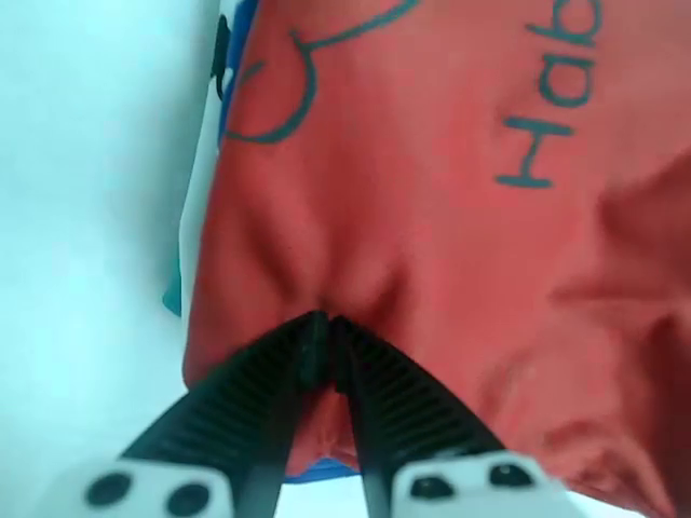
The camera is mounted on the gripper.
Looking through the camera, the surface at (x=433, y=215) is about 0.144 m away.
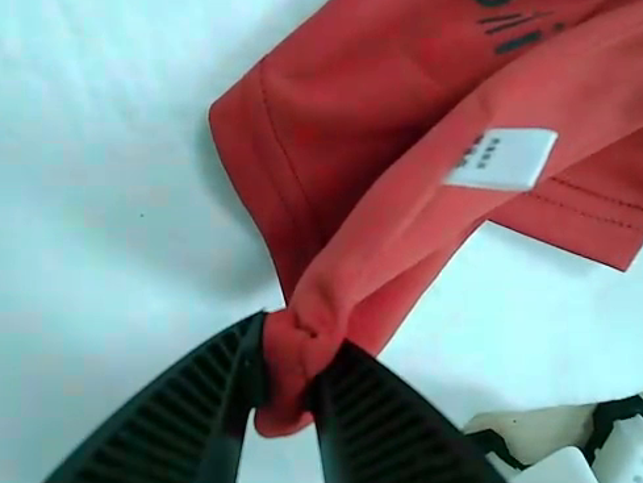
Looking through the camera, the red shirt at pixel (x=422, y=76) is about 0.146 m away.
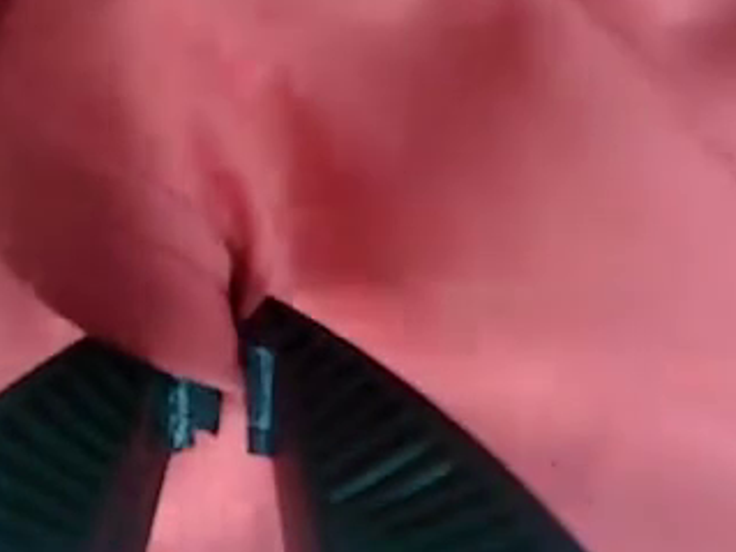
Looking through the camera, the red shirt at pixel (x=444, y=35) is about 0.129 m away.
